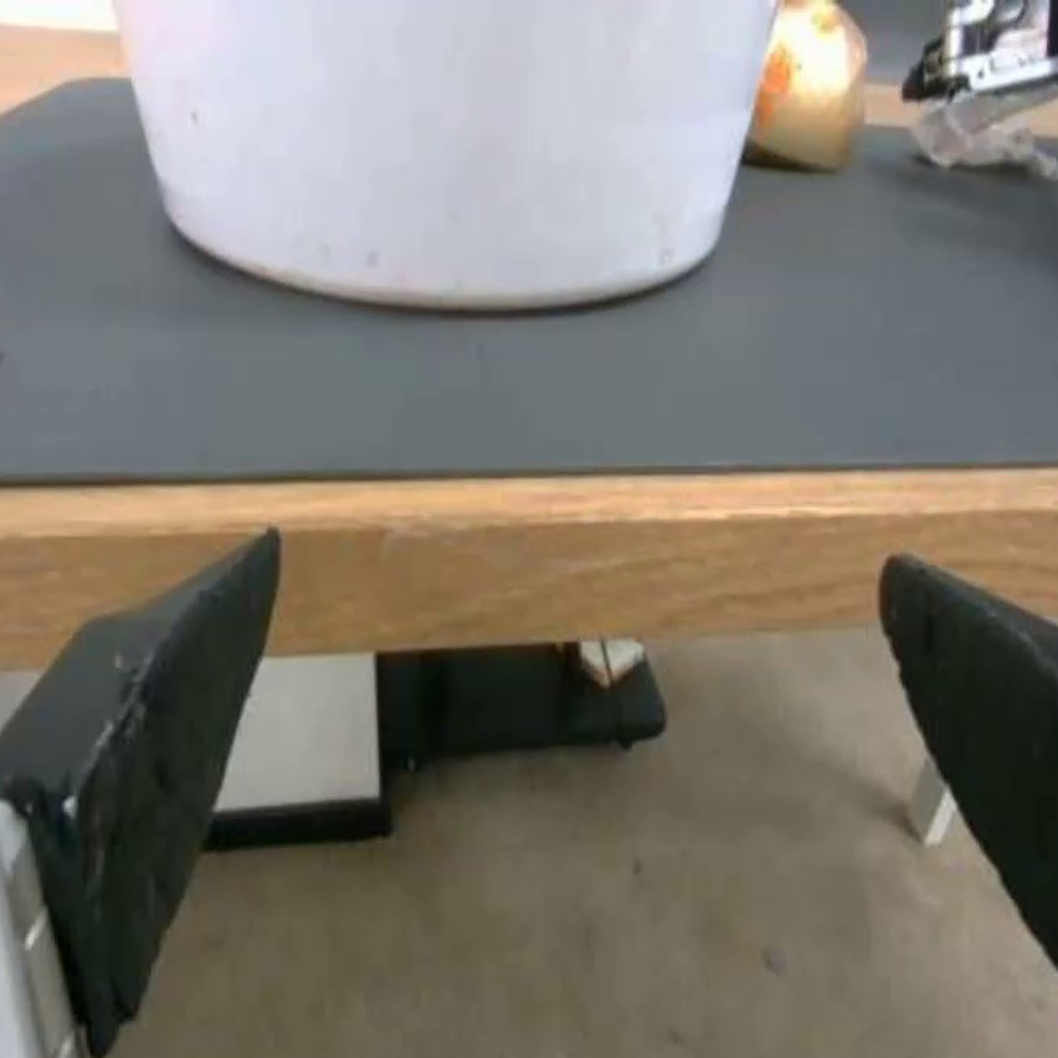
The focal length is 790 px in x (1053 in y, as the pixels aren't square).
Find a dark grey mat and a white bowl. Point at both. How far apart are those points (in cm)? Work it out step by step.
Dark grey mat: pixel (517, 371), depth ≈ 19.4 cm
White bowl: pixel (445, 146), depth ≈ 18.6 cm
Offset in the image plane ≈ 4.2 cm
Depth offset = 19.4 - 18.6 = 0.8 cm
Straight-line distance = sqrt(offset in the image plane^2 + depth offset^2) = sqrt(4.2^2 + 0.8^2) = 4.3 cm
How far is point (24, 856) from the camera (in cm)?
7.2
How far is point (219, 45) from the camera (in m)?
0.181
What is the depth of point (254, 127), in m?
0.189
